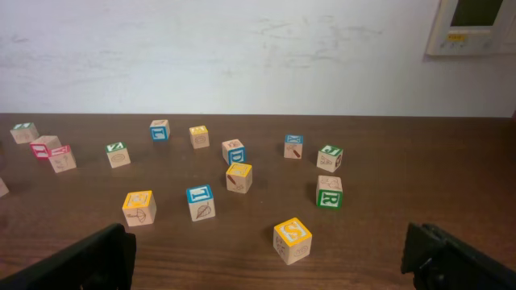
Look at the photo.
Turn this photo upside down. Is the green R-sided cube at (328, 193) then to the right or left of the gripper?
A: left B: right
A
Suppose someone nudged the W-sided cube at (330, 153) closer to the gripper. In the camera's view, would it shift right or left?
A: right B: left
B
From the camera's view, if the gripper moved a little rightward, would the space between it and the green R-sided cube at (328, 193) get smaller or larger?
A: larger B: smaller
B
